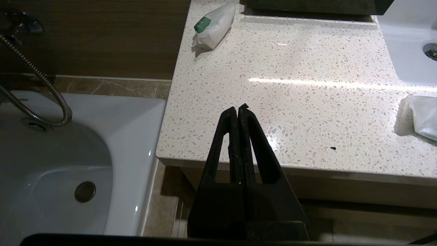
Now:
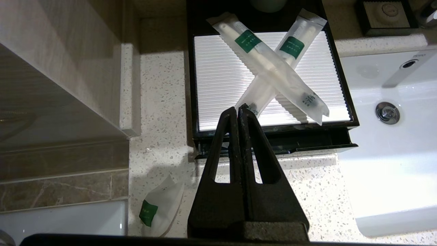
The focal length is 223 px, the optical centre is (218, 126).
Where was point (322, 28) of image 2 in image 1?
out of view
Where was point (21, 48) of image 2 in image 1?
out of view
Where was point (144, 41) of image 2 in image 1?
out of view
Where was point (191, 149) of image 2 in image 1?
[241, 7]
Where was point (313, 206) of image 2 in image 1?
[349, 55]
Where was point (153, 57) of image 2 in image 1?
out of view
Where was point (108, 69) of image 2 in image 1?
out of view
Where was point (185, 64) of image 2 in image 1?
out of view
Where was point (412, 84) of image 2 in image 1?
out of view
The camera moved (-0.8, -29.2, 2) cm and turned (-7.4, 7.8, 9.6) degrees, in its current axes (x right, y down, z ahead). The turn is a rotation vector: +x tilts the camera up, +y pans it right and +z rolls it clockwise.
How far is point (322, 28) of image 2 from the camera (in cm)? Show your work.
Same point in image 1: out of view, so can't triangulate
Depth ≈ 33.4 cm
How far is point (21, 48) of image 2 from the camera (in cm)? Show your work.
Same point in image 1: out of view, so can't triangulate
Depth ≈ 14.4 cm
